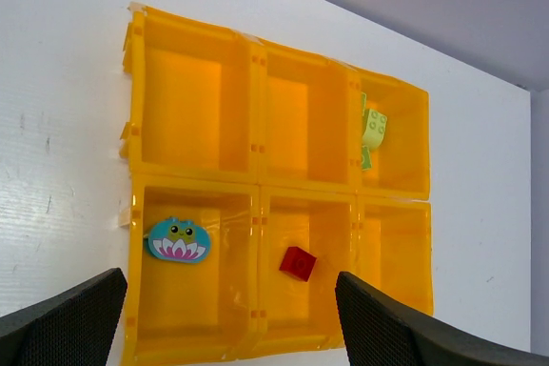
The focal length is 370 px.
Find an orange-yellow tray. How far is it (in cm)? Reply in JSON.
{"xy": [189, 354], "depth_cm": 35.8}
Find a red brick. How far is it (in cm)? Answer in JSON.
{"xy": [298, 263], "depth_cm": 43.8}
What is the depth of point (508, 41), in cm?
57.1
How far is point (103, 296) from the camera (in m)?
0.128
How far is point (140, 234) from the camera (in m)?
0.307
